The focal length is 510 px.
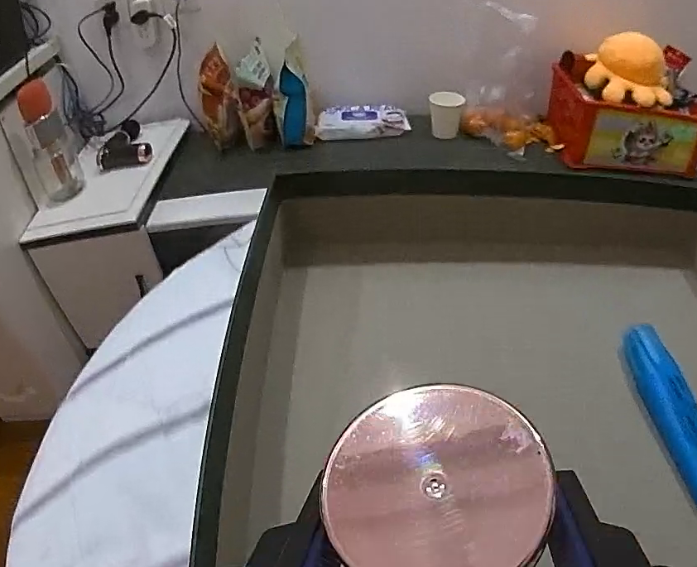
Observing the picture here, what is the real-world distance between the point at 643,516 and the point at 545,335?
0.114 m

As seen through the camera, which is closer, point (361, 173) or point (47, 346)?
point (361, 173)

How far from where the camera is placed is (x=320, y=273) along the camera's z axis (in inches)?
12.34

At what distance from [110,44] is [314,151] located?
22.40 inches

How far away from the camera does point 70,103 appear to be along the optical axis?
1.067 metres

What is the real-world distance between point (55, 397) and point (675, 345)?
47.84 inches

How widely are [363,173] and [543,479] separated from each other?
23.6 cm

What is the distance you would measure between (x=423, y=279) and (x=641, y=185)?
0.151 metres

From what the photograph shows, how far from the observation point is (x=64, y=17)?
951 millimetres

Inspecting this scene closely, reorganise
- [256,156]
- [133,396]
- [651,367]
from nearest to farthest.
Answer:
[651,367], [133,396], [256,156]

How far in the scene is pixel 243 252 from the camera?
0.339m

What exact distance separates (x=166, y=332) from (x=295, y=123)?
813 millimetres

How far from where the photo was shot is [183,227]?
923 millimetres

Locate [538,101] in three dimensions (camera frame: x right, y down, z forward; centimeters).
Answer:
(42.1, -43.7, 107.9)

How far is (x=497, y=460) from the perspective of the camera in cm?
8.4

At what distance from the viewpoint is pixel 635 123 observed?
87.8 cm

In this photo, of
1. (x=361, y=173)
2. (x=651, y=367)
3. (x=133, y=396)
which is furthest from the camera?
(x=361, y=173)

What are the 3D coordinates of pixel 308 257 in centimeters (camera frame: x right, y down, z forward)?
(-2.6, -1.6, 32.3)

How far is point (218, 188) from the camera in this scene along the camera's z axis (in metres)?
0.979

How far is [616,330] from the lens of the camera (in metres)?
0.264

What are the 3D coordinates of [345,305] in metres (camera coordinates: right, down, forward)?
(-0.002, 0.013, 0.292)

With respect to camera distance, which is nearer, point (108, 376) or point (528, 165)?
point (108, 376)
